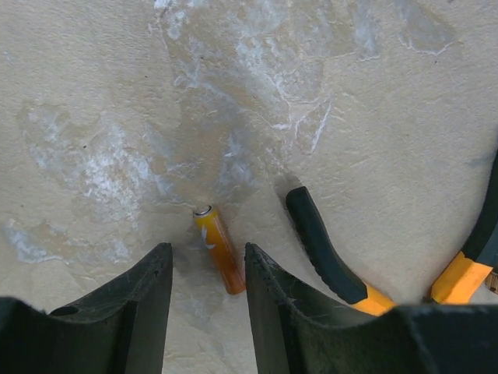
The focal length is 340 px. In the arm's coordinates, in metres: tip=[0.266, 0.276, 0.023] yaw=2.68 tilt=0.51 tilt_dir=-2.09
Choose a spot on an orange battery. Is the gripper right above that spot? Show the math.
Orange battery: pixel (210, 225)
Going straight down, the gripper lands at: (208, 251)
Offset right in the picture ≈ 0.001 m
Offset up in the picture ≈ 0.013 m
Picture right, in the arm's axes = (cos(yaw), sin(yaw)) = (cos(2.68), sin(2.68)) = (-0.895, 0.445)
Picture up, in the arm's axes = (-sin(yaw), cos(yaw)) = (-0.445, -0.895)
Move = offset right × picture right + offset up × picture up = 0.001 × (-0.895, 0.445) + 0.013 × (-0.445, -0.895) = (-0.007, -0.011) m
New position = tip + move = (0.266, 0.276) + (-0.007, -0.011) = (0.259, 0.265) m
Distance to move = √((-0.007)² + (-0.011)²) = 0.013 m
Lined up (within 0.02 m)? 0.013 < 0.02, so yes
